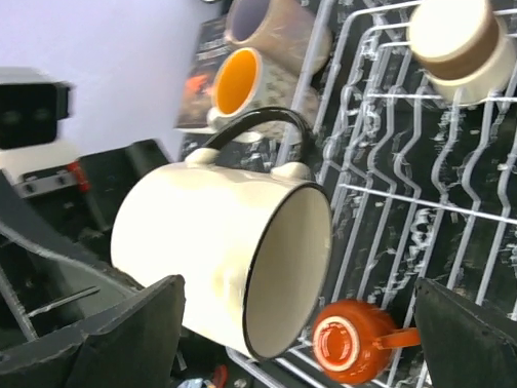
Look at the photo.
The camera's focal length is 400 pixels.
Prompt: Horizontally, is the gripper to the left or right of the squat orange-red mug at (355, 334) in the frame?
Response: Left.

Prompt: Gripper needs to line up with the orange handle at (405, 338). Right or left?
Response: Right.

